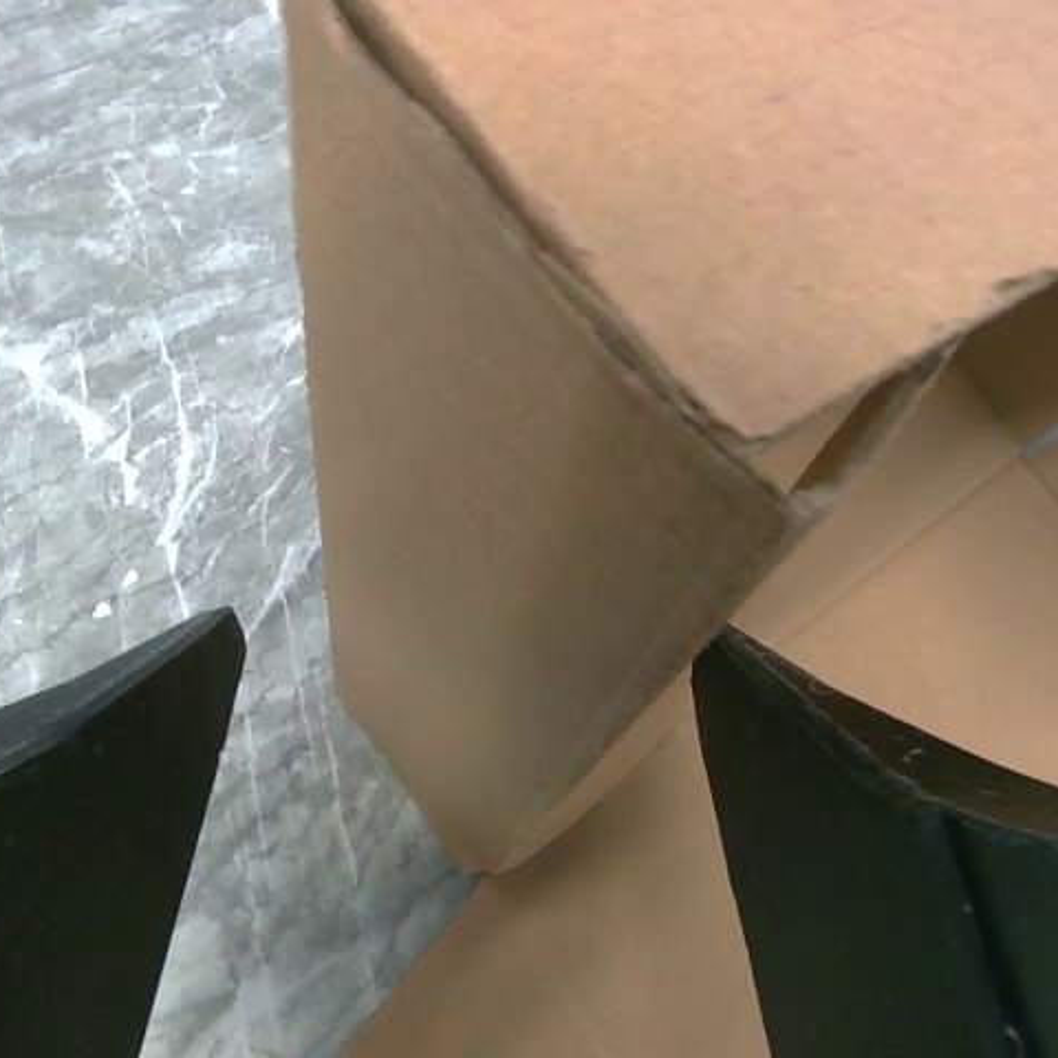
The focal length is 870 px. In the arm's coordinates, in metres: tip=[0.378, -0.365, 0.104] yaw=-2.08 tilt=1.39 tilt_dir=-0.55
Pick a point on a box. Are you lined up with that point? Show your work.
Box: pixel (646, 263)
Going straight down, the gripper lands at: (399, 741)
Gap right in the image ≈ -0.008 m (as if seen from straight overhead; perspective puts the point's pixel right of the landing spot)
Gap up in the image ≈ -0.011 m (as if seen from straight overhead; perspective puts the point's pixel above the landing spot)
Image right, in the arm's axes = (cos(yaw), sin(yaw)) = (cos(-2.08), sin(-2.08)) = (-0.487, -0.873)
Image up, in the arm's axes = (-sin(yaw), cos(yaw)) = (0.873, -0.487)
Move = gap right × image right + gap up × image up = -0.008 × (-0.487, -0.873) + (-0.011) × (0.873, -0.487) = (-0.006, 0.012) m
Target = tip + move = (0.378, -0.365) + (-0.006, 0.012) = (0.372, -0.353) m
Length of the move = √((-0.006)² + 0.012²) = 0.013 m
Lined up (within 0.02 m)? 0.013 < 0.02, so yes
